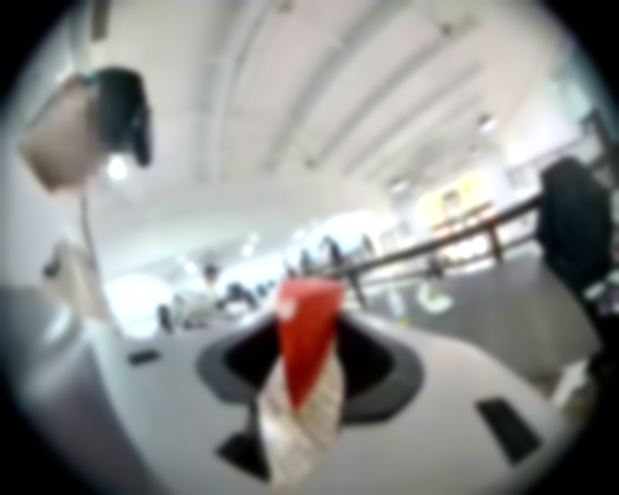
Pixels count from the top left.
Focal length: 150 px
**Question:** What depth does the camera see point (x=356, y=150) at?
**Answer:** Roughly 3.78 metres.

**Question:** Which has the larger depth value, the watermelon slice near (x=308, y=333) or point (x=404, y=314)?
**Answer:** Point (x=404, y=314).

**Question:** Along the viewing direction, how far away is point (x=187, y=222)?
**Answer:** Roughly 2.05 metres.

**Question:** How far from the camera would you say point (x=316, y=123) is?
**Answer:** Roughly 2.48 metres.

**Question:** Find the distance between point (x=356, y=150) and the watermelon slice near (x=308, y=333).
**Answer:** Roughly 4.85 metres.

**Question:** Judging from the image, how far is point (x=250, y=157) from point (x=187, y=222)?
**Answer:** Roughly 1.71 metres.

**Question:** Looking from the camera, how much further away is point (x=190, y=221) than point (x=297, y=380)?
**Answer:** Roughly 2.01 metres.

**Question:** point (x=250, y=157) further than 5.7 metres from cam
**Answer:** No.

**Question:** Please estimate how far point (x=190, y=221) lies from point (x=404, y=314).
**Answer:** Roughly 3.01 metres.

